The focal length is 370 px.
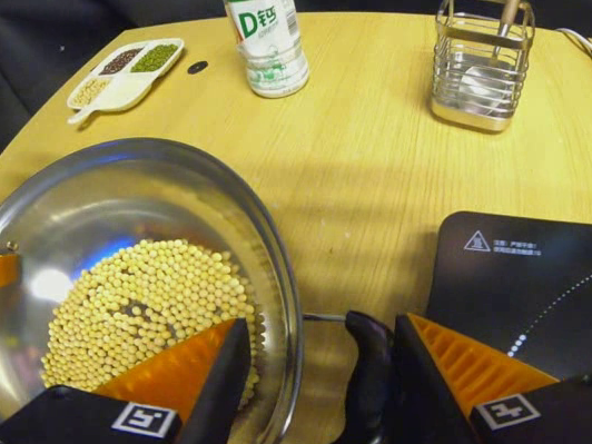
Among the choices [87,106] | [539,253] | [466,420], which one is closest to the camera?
[466,420]

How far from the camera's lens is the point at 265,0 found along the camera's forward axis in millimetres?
247

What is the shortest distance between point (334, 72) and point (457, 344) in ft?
1.120

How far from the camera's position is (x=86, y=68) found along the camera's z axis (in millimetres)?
519

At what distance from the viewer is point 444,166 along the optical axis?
0.264 metres

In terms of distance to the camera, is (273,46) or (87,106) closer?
(273,46)

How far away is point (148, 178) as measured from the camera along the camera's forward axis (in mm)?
215

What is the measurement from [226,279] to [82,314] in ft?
0.402

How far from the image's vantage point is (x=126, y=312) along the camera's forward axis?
0.224 m

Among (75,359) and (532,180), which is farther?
(532,180)

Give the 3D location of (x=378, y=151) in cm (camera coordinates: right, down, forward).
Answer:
(6.9, -6.5, 28.6)

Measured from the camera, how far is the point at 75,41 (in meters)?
0.559

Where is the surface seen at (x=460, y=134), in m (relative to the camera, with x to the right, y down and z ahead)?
(0.143, -0.083, 0.278)

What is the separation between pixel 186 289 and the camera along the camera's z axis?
223 millimetres

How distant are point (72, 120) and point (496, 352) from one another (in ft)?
1.628

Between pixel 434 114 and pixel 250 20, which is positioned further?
pixel 434 114

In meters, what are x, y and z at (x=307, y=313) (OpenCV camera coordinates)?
(0.007, 0.067, 0.225)

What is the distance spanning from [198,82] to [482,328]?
0.417m

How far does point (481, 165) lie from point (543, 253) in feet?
0.405

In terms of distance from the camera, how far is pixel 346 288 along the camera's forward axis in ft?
0.754

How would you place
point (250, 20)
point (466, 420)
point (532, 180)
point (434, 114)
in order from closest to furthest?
1. point (466, 420)
2. point (532, 180)
3. point (250, 20)
4. point (434, 114)

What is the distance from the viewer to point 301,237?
25.8 cm

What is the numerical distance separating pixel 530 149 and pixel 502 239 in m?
0.146
